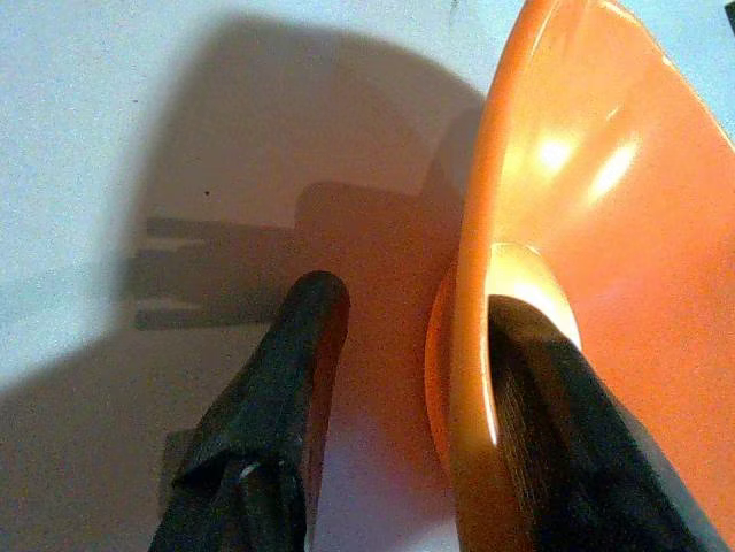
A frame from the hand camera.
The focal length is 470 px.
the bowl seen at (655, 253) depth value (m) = 0.17
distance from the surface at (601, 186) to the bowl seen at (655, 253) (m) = 0.03
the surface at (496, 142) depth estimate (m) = 0.07
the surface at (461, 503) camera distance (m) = 0.07
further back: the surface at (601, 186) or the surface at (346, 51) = surface at (601, 186)
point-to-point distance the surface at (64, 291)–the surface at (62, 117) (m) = 0.03
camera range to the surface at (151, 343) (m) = 0.09
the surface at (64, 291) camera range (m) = 0.08
